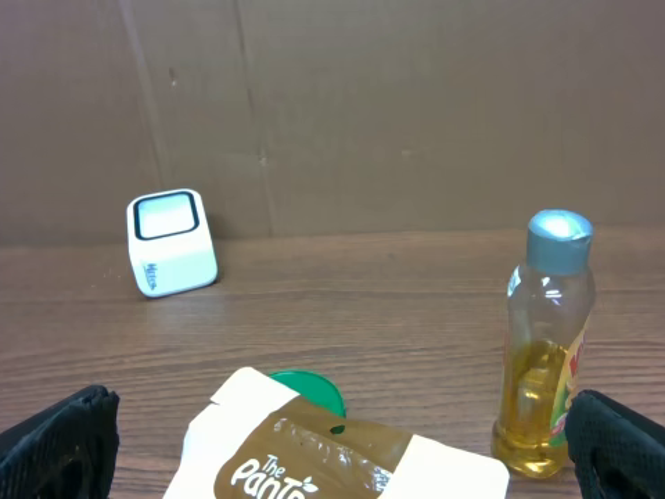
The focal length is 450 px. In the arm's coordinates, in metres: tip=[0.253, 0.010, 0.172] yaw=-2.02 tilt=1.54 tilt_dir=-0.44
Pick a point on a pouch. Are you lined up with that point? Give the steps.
Pouch: pixel (345, 458)
Spot straight below the gripper: below the picture
Error right in the picture ≈ -0.011 m
Error up in the picture ≈ 0.061 m
Picture right, in the arm's axes = (cos(yaw), sin(yaw)) = (cos(-2.02), sin(-2.02)) = (-0.434, -0.901)
Picture up, in the arm's axes = (-sin(yaw), cos(yaw)) = (0.901, -0.434)
Move = error right × picture right + error up × picture up = -0.011 × (-0.434, -0.901) + 0.061 × (0.901, -0.434) = (0.060, -0.017) m
Target = tip + move = (0.253, 0.010) + (0.060, -0.017) = (0.313, -0.007) m
Length of the move = √(0.060² + (-0.017)²) = 0.062 m
Lined up (within 0.02 m)? 0.062 ≥ 0.02, so no
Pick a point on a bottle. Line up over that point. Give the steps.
Bottle: pixel (545, 345)
Spot straight below the gripper: below the picture
Error right in the picture ≈ 0.096 m
Error up in the picture ≈ 0.125 m
Picture right, in the arm's axes = (cos(yaw), sin(yaw)) = (cos(-2.02), sin(-2.02)) = (-0.434, -0.901)
Picture up, in the arm's axes = (-sin(yaw), cos(yaw)) = (0.901, -0.434)
Move = error right × picture right + error up × picture up = 0.096 × (-0.434, -0.901) + 0.125 × (0.901, -0.434) = (0.071, -0.141) m
Target = tip + move = (0.253, 0.010) + (0.071, -0.141) = (0.324, -0.131) m
Length of the move = √(0.071² + (-0.141)²) = 0.158 m
Lined up before moving (within 0.02 m)? 0.158 ≥ 0.02, so no
